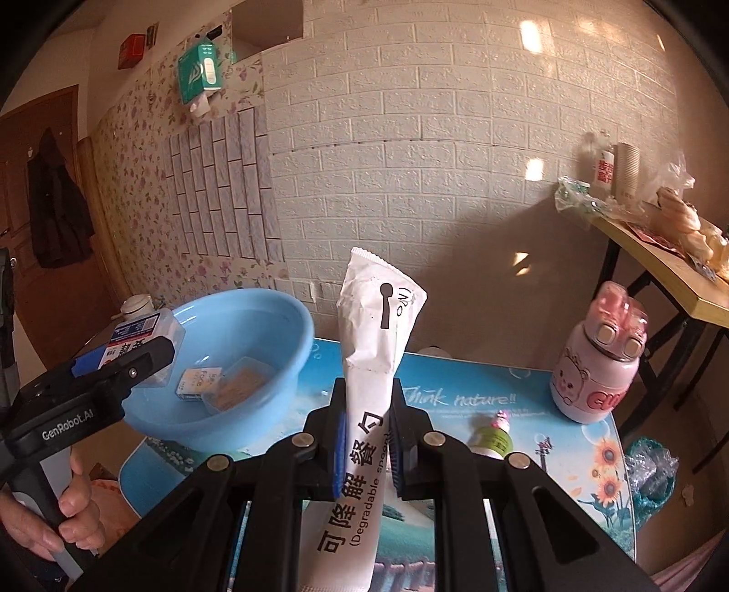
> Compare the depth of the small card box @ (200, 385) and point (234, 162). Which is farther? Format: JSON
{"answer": "point (234, 162)"}
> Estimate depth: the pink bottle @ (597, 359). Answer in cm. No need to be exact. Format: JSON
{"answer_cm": 22}
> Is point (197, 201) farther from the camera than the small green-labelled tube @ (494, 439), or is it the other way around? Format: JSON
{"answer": "point (197, 201)"}
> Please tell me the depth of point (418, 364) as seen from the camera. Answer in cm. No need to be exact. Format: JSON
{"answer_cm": 37}
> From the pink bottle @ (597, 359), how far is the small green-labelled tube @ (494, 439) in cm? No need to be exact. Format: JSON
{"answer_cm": 15}
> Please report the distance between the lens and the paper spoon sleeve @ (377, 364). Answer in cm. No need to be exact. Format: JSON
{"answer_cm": 11}
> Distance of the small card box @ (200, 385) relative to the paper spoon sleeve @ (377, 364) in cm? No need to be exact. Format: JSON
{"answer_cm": 31}
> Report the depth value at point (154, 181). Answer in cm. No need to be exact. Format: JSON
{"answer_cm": 98}
